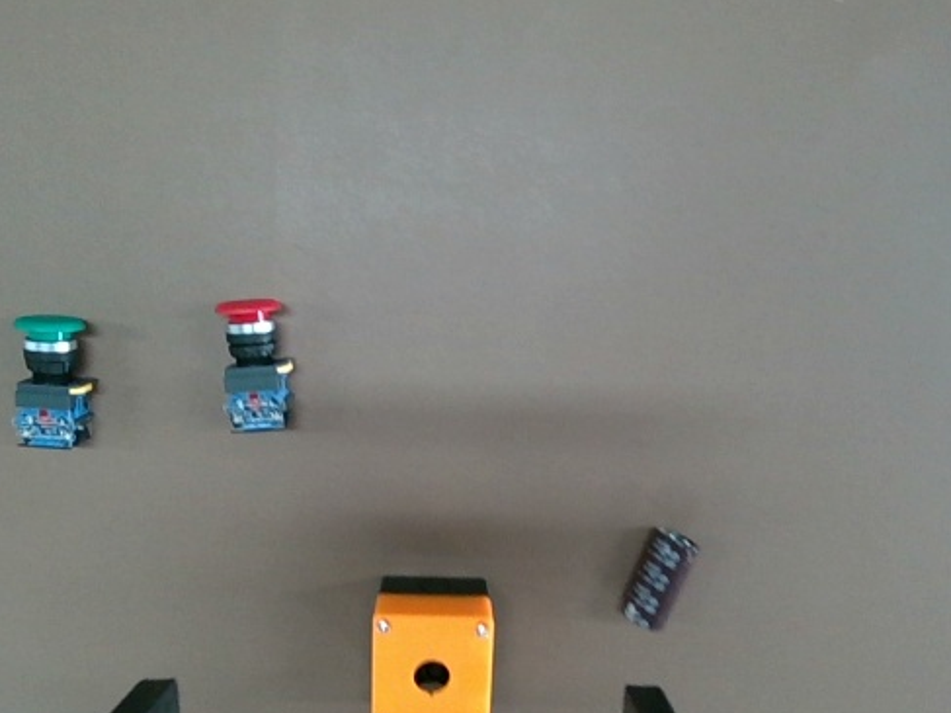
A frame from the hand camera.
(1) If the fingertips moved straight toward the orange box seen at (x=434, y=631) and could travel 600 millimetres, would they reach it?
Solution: Yes
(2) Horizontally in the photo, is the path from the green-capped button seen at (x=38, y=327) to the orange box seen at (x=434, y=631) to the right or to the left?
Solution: Right
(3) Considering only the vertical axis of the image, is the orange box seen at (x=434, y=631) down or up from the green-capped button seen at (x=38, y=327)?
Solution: Down
